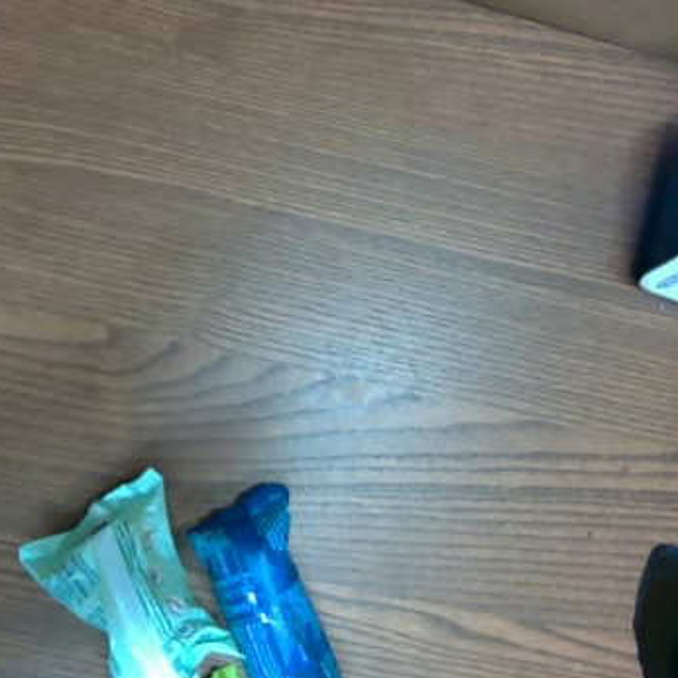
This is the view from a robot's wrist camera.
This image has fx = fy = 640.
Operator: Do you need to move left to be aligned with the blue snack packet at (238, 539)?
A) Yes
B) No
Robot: A) Yes
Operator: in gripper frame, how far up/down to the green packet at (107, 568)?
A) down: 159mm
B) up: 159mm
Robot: A) down: 159mm
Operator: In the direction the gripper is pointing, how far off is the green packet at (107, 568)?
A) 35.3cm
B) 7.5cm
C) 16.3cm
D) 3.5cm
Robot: C) 16.3cm
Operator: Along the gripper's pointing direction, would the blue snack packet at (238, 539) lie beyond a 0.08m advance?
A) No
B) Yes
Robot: B) Yes
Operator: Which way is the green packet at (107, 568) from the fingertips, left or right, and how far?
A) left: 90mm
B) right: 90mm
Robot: A) left: 90mm
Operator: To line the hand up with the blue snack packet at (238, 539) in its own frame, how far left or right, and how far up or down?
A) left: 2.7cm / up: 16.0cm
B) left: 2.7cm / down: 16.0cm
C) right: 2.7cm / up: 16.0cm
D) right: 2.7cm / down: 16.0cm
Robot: B) left: 2.7cm / down: 16.0cm
